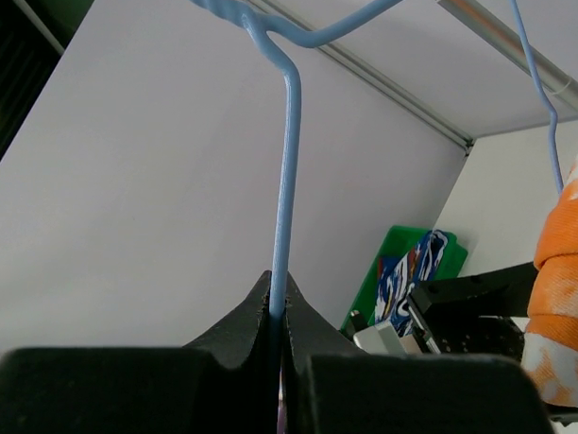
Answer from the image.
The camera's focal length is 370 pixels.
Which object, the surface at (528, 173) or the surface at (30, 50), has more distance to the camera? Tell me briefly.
The surface at (30, 50) is deeper.
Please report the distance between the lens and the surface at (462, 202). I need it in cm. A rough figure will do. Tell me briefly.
It's about 87 cm away.
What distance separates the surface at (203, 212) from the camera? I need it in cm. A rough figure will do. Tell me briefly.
Roughly 85 cm from the viewpoint.
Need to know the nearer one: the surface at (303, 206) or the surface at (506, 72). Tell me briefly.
The surface at (506, 72) is the nearer one.
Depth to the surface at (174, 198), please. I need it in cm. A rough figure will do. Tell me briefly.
Maybe 84 cm.
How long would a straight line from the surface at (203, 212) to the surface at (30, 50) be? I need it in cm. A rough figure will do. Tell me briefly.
Just about 261 cm.
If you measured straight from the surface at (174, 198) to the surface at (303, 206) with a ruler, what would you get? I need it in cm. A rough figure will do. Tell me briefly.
I'd say 31 cm.
